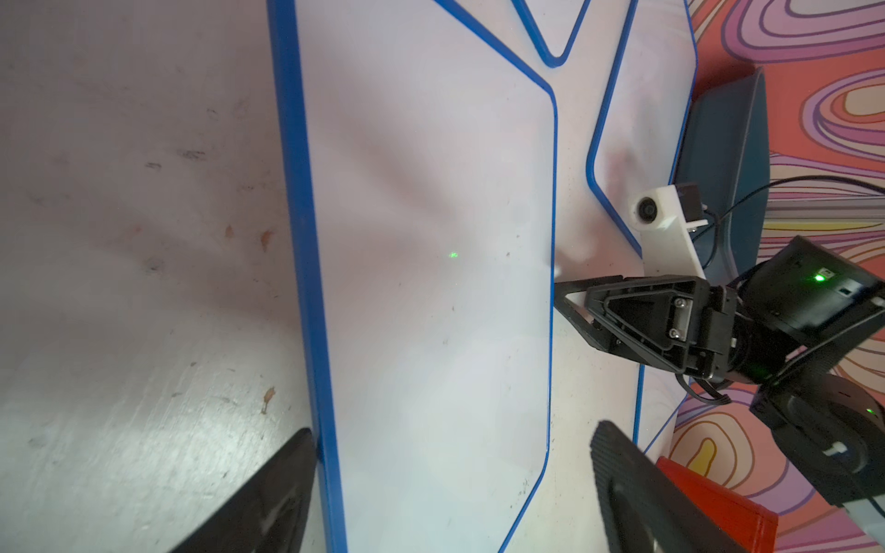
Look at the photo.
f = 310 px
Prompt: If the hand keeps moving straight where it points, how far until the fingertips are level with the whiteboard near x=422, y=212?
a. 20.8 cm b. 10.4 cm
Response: b.

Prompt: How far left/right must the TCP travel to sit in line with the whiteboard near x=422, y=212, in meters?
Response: Left 0.012 m.

